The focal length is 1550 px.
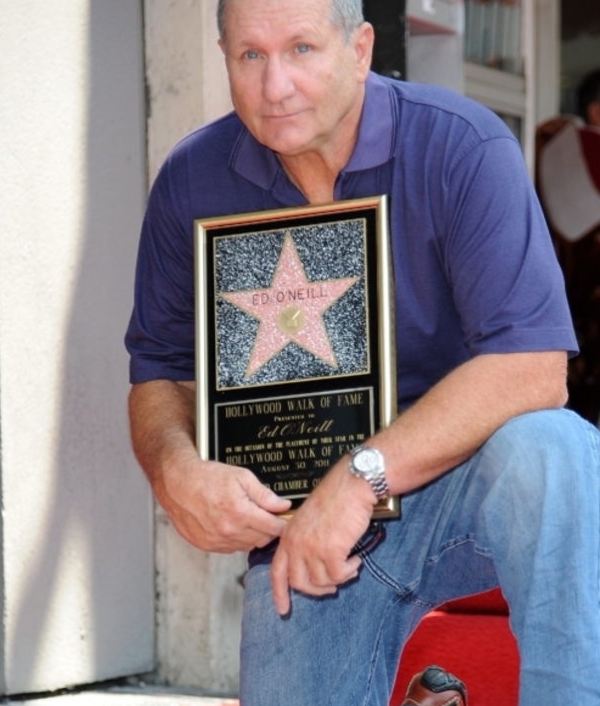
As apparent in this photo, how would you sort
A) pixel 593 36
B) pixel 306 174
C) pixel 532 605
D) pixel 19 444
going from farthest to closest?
pixel 593 36, pixel 19 444, pixel 306 174, pixel 532 605

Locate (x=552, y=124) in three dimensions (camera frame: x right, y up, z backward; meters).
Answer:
(0.99, 0.90, -6.10)

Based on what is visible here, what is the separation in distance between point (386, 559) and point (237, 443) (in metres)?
0.27

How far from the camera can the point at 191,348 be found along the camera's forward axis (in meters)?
2.44

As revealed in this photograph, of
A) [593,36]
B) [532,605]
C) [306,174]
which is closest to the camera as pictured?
[532,605]

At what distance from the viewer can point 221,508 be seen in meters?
2.11

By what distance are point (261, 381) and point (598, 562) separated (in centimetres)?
58

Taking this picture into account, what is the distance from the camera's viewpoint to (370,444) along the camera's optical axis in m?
2.06

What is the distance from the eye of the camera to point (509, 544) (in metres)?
1.99

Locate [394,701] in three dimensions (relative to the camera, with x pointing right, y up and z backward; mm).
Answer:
(217, -801, -3549)

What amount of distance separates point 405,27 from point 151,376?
1.90 m

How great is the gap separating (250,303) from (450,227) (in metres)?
0.31

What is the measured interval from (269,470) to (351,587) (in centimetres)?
22

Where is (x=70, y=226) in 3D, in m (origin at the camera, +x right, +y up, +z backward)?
(-0.56, 0.31, -3.77)

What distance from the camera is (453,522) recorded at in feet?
7.22

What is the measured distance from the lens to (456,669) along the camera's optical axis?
3.65 metres

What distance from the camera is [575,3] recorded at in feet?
23.7

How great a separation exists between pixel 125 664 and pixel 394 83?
202cm

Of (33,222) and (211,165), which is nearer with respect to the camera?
(211,165)

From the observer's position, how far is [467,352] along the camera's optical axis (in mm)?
2321

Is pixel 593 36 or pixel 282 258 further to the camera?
pixel 593 36

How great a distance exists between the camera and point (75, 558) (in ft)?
12.4

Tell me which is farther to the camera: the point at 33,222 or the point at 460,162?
the point at 33,222
